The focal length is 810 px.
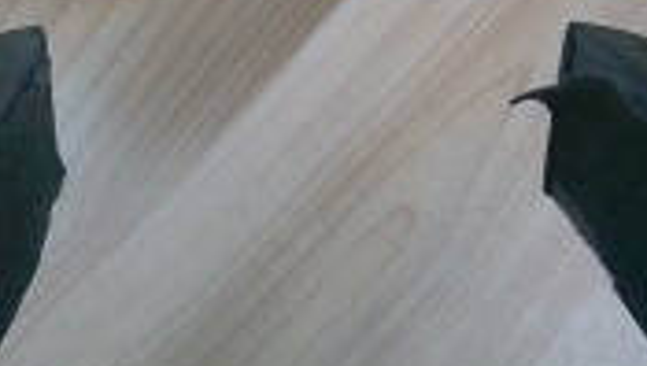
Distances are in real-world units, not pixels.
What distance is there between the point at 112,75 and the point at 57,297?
0.056 meters

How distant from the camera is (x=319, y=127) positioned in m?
0.201

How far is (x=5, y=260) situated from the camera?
0.272 ft

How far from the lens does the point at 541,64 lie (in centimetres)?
21.2

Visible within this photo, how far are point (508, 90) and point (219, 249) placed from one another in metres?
0.083

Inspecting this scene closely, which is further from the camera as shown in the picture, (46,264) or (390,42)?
(390,42)

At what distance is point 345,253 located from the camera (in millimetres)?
193

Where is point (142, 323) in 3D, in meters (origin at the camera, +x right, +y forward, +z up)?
(-0.042, 0.184, -0.032)

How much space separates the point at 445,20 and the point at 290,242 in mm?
72

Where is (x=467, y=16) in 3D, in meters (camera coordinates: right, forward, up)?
(0.038, 0.213, 0.044)

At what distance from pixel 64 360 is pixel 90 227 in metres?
0.031

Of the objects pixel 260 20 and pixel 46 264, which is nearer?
pixel 46 264

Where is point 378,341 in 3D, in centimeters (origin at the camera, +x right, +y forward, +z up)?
(1.2, 18.8, -3.5)

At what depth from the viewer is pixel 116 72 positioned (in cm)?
20.0

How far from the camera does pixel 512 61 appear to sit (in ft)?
0.691

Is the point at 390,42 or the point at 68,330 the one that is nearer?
the point at 68,330

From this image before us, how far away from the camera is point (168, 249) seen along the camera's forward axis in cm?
18.9

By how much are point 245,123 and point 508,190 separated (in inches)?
2.60

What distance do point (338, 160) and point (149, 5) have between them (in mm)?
65

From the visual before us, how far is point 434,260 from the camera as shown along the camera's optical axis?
0.195 m

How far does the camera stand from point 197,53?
0.667 feet
